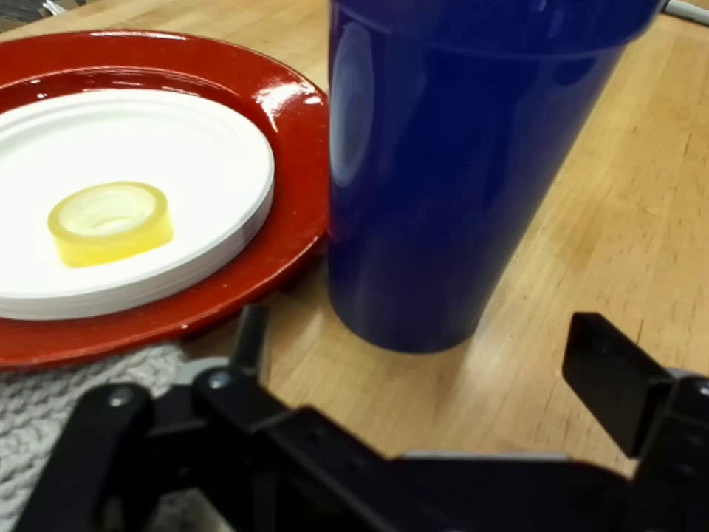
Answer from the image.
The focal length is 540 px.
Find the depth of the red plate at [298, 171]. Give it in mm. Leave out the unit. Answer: 256
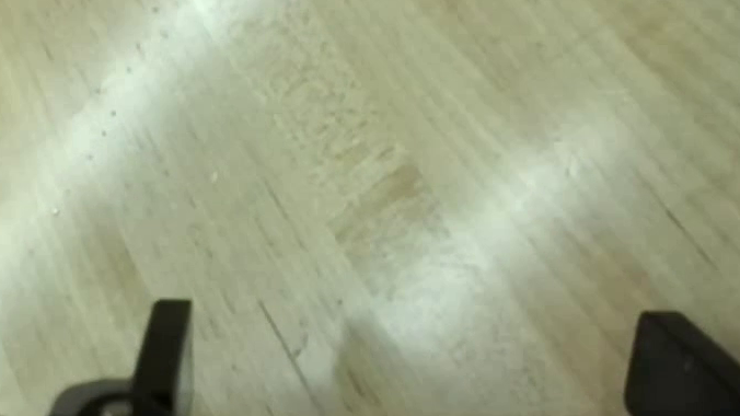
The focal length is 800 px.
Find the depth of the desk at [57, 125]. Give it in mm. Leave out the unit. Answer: 242
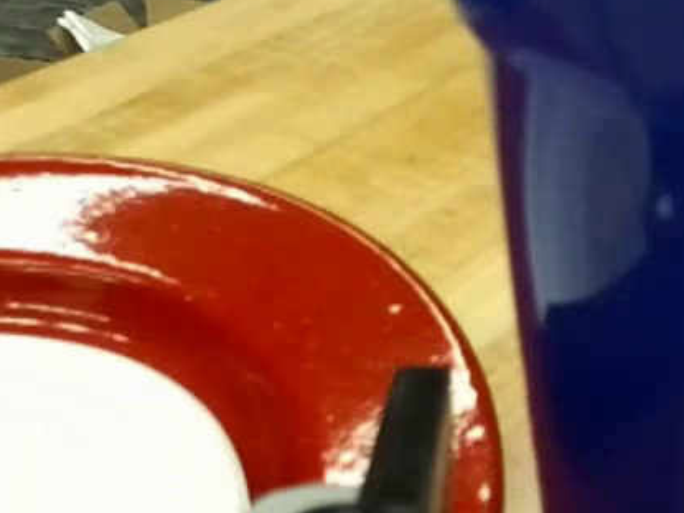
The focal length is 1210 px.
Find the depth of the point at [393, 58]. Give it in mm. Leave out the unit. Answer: 435
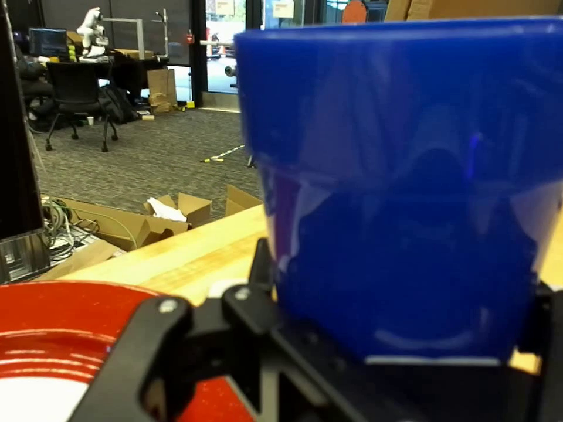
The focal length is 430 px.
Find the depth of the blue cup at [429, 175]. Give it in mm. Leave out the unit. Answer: 76
